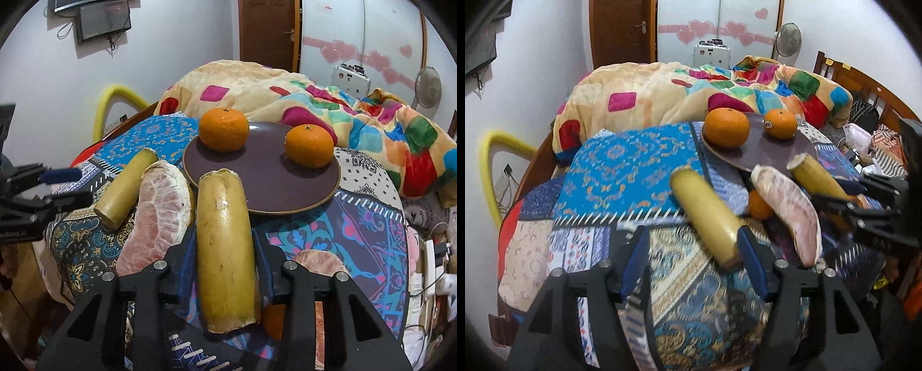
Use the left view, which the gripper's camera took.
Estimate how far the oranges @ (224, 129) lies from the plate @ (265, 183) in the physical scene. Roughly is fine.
Estimated: 0.08 metres.
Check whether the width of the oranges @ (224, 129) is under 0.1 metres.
yes
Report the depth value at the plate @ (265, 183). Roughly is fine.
The camera is 0.19 metres from the plate @ (265, 183).
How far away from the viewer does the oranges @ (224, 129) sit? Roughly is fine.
It's roughly 0.20 metres from the lens.
